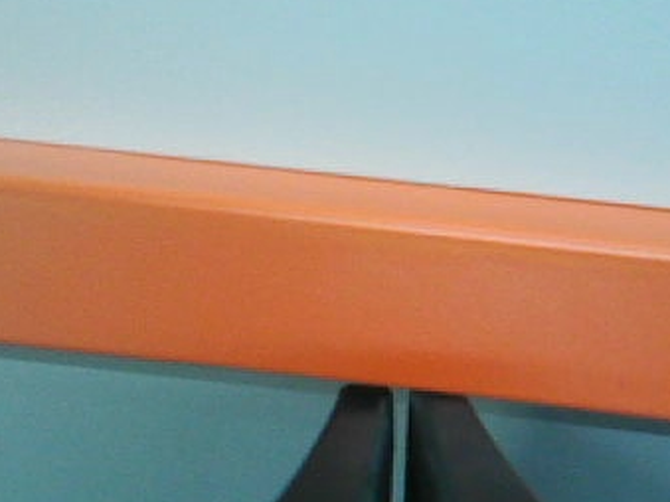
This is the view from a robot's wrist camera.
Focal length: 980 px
### Which object, the point at (661, 497) or the point at (105, 133), has more distance to the camera?
A: the point at (661, 497)
B: the point at (105, 133)
A

### Which object, the point at (83, 493) or the point at (105, 99), has more distance to the camera?
A: the point at (105, 99)
B: the point at (83, 493)
B

### In this picture, how far from the camera is the point at (103, 327)?
A: 0.116m
B: 0.231m
A

### So is the point at (279, 204) further from the camera than 0.08m, would you say?
A: No
B: Yes
B

